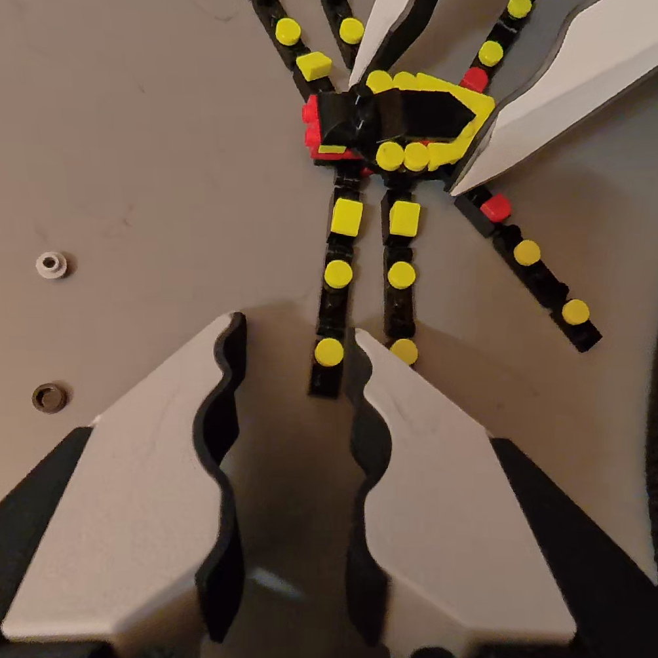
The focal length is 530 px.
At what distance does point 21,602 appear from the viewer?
0.061m

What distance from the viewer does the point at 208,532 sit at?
0.072m

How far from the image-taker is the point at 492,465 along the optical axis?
88 mm

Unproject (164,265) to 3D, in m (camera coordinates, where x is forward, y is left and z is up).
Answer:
(0.155, 0.049, 0.017)

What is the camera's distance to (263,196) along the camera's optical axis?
0.554 ft

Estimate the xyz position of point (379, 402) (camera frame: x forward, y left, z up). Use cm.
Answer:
(10.3, -0.9, -1.5)

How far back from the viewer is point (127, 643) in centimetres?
5.8

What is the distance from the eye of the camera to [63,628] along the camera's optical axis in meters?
0.058

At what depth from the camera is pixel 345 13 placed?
0.625 ft

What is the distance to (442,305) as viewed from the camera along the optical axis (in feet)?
0.559

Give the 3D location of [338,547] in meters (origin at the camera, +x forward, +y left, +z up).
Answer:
(0.140, -0.002, -0.061)

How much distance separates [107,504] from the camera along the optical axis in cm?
7.6
